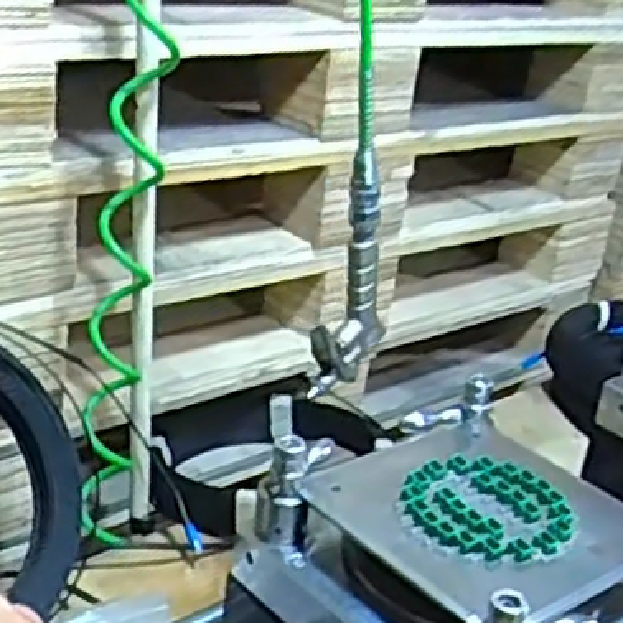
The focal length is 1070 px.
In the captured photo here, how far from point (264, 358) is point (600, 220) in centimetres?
59.1

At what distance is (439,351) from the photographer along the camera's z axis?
1.517 metres

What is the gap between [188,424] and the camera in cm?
121.9

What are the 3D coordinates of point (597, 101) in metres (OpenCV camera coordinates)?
(0.366, -0.269, 1.415)

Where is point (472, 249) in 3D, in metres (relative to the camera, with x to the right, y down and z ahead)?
(0.219, -0.084, 1.489)

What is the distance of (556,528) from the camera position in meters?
0.638

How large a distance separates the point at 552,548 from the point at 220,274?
1.804 feet

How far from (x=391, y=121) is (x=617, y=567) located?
0.671 metres

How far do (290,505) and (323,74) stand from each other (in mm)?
583

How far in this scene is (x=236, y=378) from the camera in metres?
1.150

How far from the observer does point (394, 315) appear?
1.304 metres

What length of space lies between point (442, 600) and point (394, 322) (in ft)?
2.466

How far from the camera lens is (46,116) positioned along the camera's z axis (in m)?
0.909

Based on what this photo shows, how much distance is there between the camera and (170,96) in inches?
51.72

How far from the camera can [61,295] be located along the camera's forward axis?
38.83 inches

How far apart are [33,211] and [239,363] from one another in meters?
0.318

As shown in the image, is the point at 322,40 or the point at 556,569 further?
the point at 322,40

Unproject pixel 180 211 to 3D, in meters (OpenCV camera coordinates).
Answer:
(-0.154, -0.116, 1.256)

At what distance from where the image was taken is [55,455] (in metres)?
0.892
